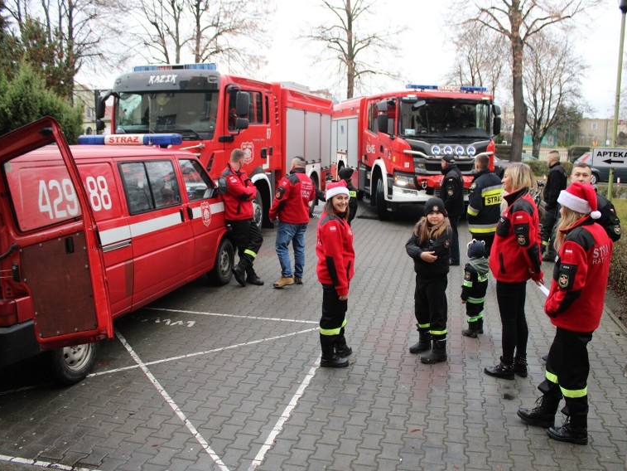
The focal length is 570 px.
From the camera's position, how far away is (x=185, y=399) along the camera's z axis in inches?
186

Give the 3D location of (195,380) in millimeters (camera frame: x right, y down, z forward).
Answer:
(-1055, 1297, 5114)

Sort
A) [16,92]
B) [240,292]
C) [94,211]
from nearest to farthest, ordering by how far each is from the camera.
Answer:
[94,211] < [240,292] < [16,92]

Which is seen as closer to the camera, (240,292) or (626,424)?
(626,424)

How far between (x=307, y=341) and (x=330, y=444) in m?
2.09

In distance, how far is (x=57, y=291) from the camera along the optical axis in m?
4.16

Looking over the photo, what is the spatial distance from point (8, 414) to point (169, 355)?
156 centimetres

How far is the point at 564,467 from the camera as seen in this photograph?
3.72 m

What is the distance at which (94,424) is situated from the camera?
4.30m

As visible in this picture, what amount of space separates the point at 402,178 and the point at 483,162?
592 centimetres

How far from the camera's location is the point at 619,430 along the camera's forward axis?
4185mm

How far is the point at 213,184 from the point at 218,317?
196cm

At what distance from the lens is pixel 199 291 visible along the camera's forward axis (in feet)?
26.3

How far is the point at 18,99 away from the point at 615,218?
12.1m

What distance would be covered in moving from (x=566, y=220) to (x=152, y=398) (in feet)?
11.6

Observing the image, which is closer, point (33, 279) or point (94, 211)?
point (33, 279)

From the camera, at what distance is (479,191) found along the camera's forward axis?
698cm

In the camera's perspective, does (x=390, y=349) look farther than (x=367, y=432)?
Yes

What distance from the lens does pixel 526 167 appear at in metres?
5.04

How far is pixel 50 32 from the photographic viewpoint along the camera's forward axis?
1935 cm

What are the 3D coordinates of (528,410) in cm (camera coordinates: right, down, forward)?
(166, 135, 437)

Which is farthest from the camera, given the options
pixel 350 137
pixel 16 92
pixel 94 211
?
pixel 350 137

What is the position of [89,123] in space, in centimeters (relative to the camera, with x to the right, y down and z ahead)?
(-1218, -605, 3106)
